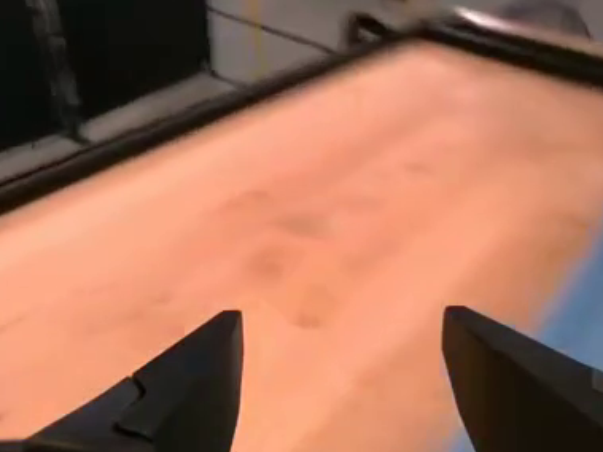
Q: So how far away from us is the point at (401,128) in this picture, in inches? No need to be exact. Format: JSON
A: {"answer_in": 22}
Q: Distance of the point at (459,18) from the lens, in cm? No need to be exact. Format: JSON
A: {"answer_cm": 79}
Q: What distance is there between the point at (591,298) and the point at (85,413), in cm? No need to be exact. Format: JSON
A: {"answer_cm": 39}
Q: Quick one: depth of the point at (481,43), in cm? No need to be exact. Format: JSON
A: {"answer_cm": 72}
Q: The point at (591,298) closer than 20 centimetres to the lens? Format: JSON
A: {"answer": false}
